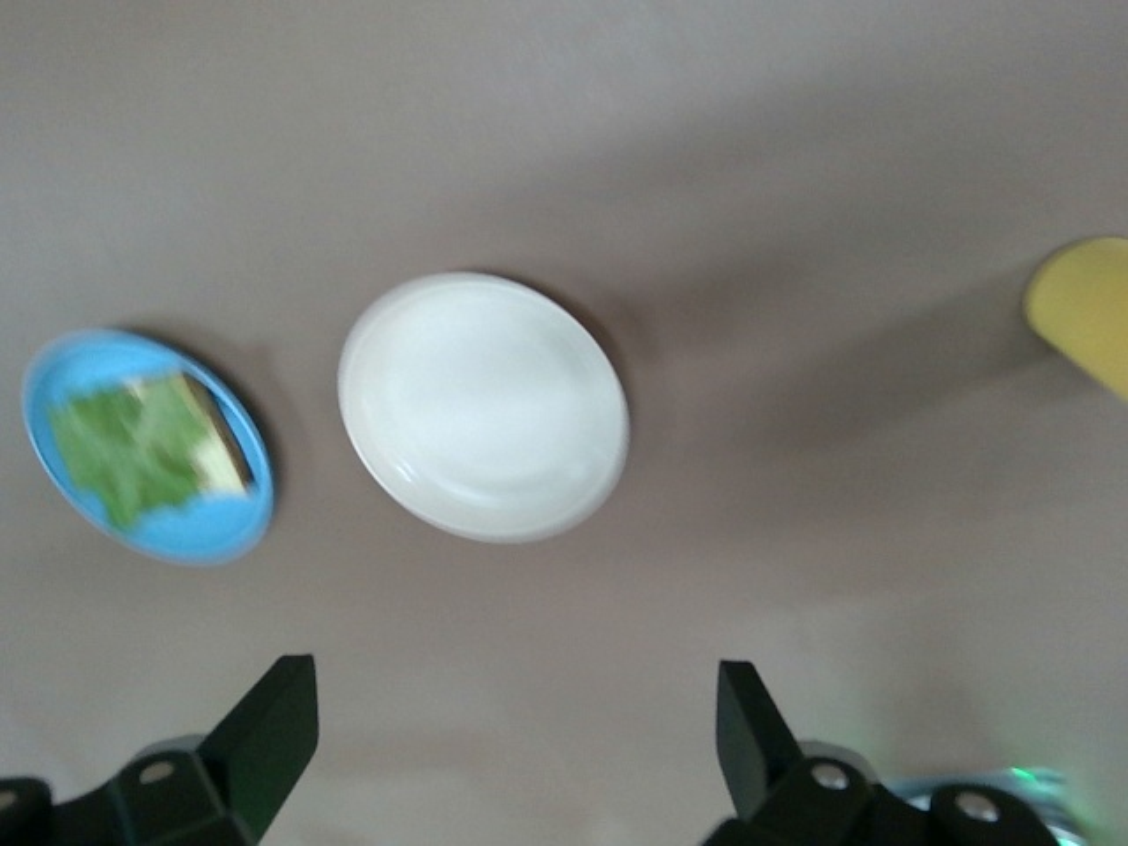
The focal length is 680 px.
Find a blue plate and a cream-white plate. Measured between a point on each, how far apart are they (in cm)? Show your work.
Blue plate: pixel (208, 529), depth ≈ 56.1 cm
Cream-white plate: pixel (483, 404), depth ≈ 48.4 cm
Offset across the image ≈ 25.9 cm
Depth offset = 56.1 − 48.4 = 7.7 cm
Total distance = √(offset across the image² + depth offset²) = √(25.9² + 7.7²) = 27.0 cm
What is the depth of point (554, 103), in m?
0.390
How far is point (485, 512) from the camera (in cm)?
52.0
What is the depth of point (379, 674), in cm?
64.1
